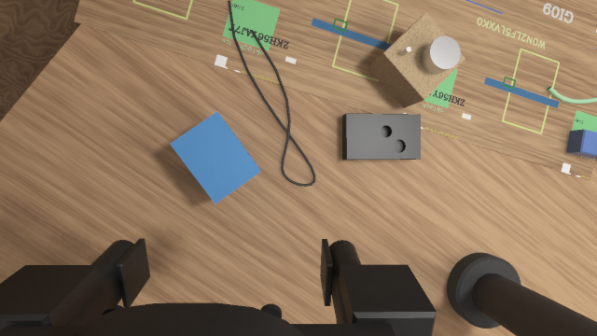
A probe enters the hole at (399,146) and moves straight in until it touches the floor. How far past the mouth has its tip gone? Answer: 0.7cm
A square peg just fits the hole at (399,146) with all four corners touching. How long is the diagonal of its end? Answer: 1.6cm
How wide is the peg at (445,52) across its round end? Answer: 3.4cm
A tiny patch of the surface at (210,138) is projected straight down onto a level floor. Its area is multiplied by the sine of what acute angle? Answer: 90 deg
